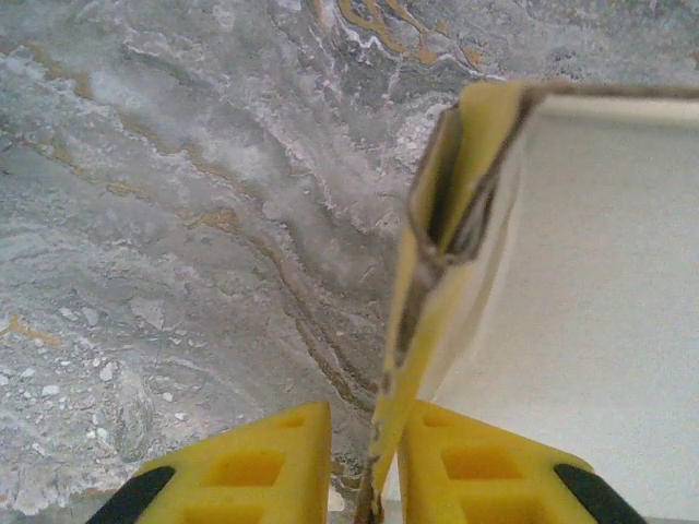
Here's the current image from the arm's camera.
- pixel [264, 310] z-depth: 13 centimeters
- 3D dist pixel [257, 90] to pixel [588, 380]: 14 centimeters
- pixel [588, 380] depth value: 14 centimeters
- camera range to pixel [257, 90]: 12 centimeters
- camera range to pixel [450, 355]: 14 centimeters
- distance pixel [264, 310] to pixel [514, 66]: 11 centimeters
